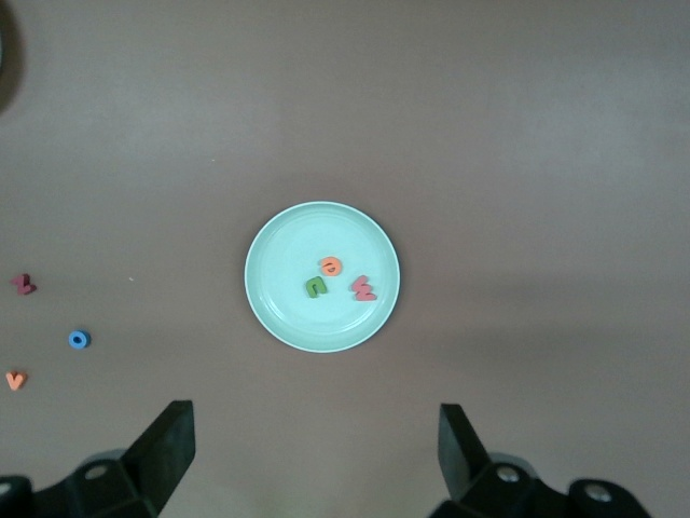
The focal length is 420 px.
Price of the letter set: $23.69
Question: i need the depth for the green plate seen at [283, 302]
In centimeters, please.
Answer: 56.0 cm.

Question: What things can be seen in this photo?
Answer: There is a round plate, several small colourful letter-shaped pieces, and two black gripper fingers on a plain grey-brown surface.

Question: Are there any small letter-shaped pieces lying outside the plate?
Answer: Yes, there are some to the left of the plate.

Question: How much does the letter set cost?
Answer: $23.69

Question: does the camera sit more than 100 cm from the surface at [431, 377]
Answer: No.

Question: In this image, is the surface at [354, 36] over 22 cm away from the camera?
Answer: Yes.

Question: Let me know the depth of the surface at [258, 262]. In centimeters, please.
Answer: 54.2 cm.

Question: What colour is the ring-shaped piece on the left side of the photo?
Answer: Blue

